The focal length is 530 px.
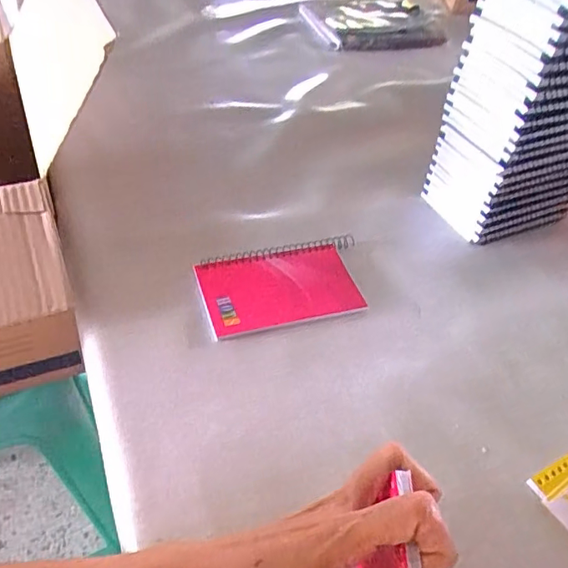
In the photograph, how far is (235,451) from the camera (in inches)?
13.62

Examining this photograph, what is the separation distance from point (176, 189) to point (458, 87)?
27.6 centimetres

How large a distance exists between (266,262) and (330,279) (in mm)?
58

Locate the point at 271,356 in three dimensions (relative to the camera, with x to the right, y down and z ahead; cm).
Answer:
(-1.0, 5.5, 39.9)

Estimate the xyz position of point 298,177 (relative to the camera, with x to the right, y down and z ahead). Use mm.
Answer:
(15, -110, 544)

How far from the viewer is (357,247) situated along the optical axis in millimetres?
487

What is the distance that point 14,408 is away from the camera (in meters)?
0.624

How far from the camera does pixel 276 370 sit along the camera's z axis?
0.391 m

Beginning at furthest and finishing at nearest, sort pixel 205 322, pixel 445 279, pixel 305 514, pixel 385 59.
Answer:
pixel 385 59 → pixel 445 279 → pixel 205 322 → pixel 305 514

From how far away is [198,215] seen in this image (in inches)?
19.55

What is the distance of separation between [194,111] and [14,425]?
433mm

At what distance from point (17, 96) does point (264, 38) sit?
343 millimetres

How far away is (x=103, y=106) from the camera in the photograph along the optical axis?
2.055ft

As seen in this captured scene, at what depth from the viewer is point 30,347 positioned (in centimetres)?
57.2

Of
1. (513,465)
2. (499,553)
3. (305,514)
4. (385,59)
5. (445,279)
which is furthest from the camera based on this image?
(385,59)

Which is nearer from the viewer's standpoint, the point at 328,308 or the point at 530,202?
the point at 328,308

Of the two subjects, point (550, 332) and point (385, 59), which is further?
point (385, 59)

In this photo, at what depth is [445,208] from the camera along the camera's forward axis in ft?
1.832

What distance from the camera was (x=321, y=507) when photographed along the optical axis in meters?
0.267

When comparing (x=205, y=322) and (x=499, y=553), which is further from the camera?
(x=205, y=322)

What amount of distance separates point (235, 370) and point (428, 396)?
14.4cm

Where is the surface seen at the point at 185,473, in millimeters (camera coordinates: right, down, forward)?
(-62, 120, 334)

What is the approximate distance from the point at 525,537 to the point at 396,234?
0.277 m
